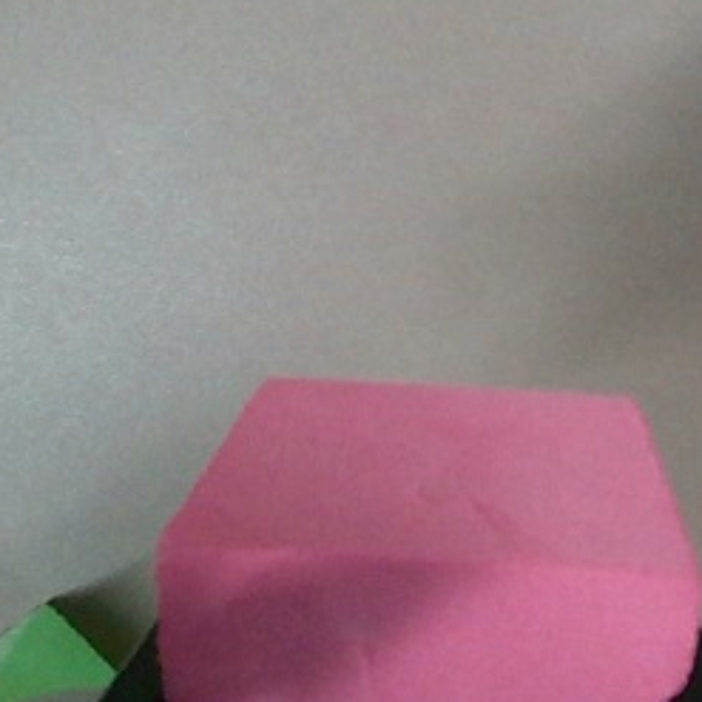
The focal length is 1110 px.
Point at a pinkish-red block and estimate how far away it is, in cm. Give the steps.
Position in the image: (433, 589)
Edge pixels: (160, 652), (692, 652)
Span in pixels = 692 − 160 = 532 px
Actual span ≈ 5.8 cm
Depth = focal length × actual span ÷ span in pixels = 1110 × 5.8 ÷ 532 = 12.1 cm
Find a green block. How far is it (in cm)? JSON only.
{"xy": [44, 660], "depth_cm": 30.6}
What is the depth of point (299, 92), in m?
0.30
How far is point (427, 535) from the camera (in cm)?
12.3
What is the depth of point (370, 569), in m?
0.12
